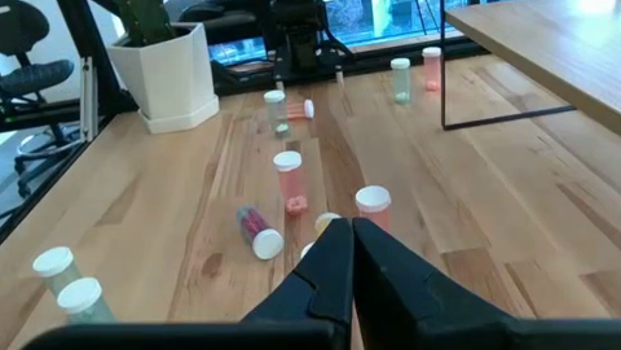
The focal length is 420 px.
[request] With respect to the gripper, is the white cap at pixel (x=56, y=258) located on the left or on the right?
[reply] Left
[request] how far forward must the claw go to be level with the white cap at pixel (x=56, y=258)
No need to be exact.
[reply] About 17cm
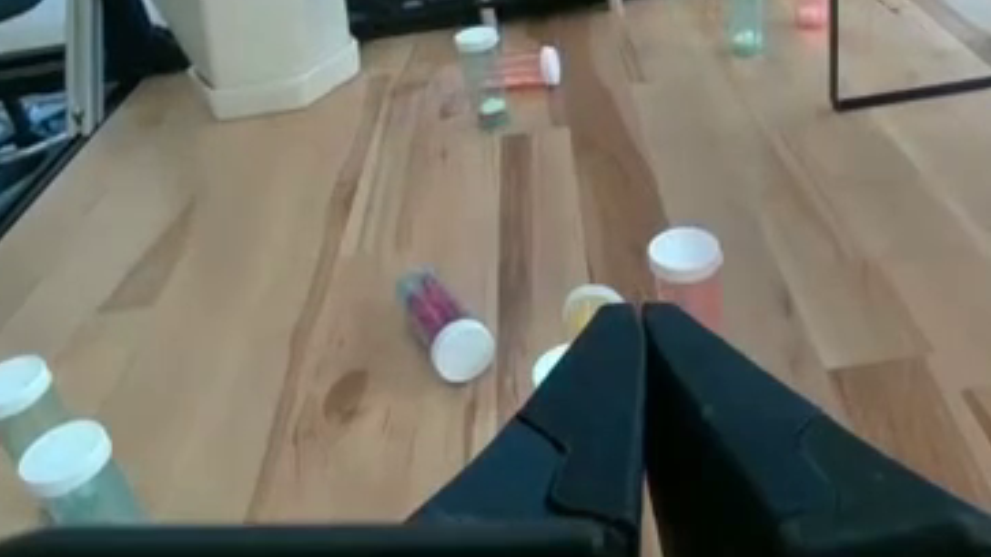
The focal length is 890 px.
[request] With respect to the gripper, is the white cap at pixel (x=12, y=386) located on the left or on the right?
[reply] Left
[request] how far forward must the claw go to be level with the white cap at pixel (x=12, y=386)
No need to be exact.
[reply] About 17cm
